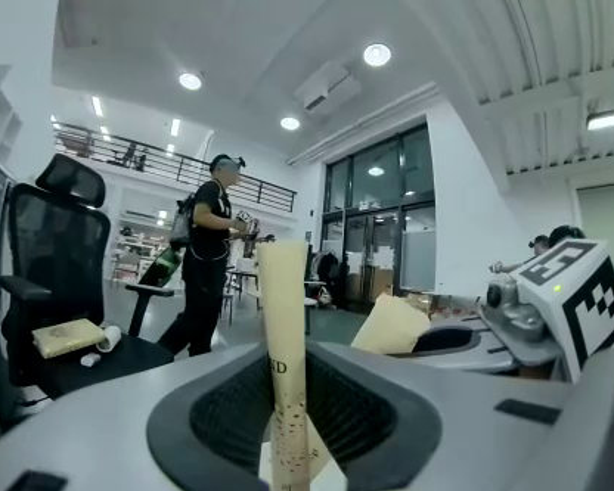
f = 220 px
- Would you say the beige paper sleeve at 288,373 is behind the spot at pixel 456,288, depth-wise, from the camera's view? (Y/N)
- N
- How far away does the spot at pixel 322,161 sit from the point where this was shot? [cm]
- Roughly 630.5 cm
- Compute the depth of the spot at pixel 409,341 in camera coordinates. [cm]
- Roughly 15.5 cm
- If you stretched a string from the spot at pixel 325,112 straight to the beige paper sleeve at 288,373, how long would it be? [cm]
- Roughly 617.7 cm
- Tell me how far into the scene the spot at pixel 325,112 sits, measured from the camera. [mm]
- Roughly 5186 mm
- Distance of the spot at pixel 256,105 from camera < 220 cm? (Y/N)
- N
